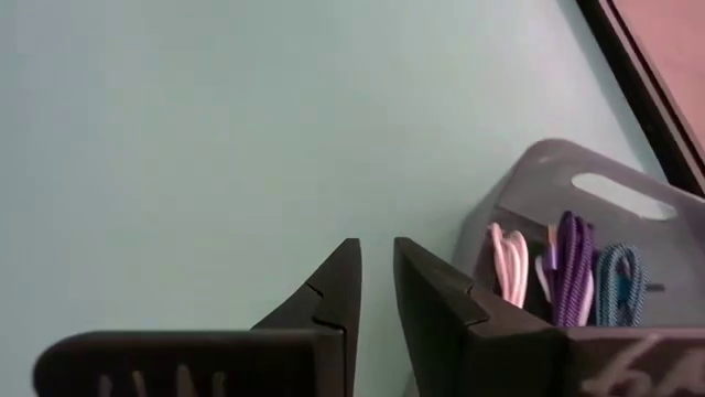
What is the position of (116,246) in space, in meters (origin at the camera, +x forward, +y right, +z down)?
(0.222, -0.146, 0.031)

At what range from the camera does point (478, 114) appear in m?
0.274

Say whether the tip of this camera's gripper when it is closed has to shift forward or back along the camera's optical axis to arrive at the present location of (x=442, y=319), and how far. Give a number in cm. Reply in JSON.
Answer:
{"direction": "back", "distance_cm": 4.2}

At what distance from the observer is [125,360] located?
0.115ft

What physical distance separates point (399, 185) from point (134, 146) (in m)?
0.184

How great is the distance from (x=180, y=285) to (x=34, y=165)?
12.8 centimetres

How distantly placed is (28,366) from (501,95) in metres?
0.357

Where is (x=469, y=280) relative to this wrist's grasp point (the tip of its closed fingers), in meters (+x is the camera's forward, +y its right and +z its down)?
(-0.033, 0.015, 0.000)

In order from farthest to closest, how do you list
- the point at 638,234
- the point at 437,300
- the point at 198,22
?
the point at 198,22
the point at 638,234
the point at 437,300

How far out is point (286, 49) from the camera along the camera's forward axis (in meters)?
0.278

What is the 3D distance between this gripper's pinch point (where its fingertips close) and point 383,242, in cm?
12.9

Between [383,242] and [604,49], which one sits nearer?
[383,242]

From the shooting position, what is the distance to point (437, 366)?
71mm

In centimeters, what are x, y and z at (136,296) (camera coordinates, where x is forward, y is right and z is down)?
(21.4, -12.9, 6.0)

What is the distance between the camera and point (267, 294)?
0.725ft

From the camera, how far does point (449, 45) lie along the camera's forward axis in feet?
0.958

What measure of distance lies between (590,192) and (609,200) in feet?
0.046

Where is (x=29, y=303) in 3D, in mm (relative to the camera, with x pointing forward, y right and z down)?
(208, -188, 63)

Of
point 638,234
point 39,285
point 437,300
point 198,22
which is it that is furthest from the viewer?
point 198,22

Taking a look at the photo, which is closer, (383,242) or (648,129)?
(383,242)

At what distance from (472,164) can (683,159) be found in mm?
161

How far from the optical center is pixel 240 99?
261 millimetres

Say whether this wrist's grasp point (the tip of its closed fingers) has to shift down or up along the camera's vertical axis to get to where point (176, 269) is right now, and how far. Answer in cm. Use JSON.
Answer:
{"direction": "down", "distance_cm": 2.7}

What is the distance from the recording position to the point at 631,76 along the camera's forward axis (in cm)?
28.6

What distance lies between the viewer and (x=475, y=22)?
11.88 inches

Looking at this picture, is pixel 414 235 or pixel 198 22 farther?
pixel 198 22

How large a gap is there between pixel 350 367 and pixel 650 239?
27.3 centimetres
